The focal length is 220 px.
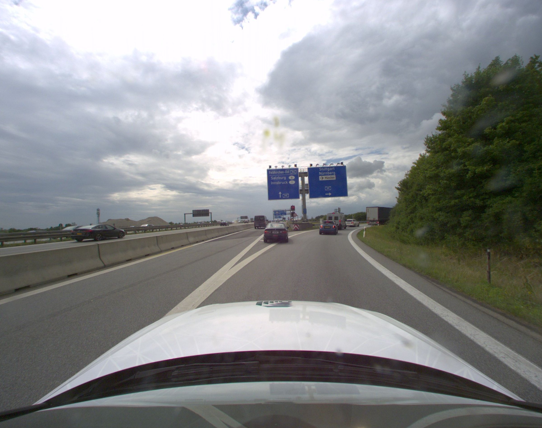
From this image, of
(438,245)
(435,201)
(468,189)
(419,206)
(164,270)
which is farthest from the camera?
(419,206)

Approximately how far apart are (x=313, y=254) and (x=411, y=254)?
389cm

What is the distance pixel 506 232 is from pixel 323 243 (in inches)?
315

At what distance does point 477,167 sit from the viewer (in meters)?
9.48

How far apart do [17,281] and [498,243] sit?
625 inches

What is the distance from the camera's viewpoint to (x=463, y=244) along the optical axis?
1077 cm

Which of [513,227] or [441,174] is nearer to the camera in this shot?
[513,227]

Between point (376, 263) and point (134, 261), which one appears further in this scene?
point (134, 261)

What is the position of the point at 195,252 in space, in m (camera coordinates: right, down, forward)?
(-3.70, 1.85, 10.59)

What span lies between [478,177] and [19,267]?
62.3 ft

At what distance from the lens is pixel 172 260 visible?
27.6 feet

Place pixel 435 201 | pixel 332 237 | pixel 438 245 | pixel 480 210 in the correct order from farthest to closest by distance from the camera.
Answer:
pixel 332 237 > pixel 435 201 > pixel 438 245 > pixel 480 210

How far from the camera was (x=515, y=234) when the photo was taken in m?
8.26

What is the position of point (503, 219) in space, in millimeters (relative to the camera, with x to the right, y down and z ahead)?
(8786, 209, 8227)

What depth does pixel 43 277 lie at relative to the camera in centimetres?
556

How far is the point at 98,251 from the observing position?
24.3 feet

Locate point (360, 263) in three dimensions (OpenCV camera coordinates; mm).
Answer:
(3099, 1685, 7532)

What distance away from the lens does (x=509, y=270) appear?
271 inches

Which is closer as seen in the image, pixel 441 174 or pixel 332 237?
pixel 441 174

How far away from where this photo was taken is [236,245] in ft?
43.6

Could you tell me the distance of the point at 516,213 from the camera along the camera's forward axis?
792cm

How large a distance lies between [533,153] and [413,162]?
1202cm

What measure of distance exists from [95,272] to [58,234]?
42.2 ft
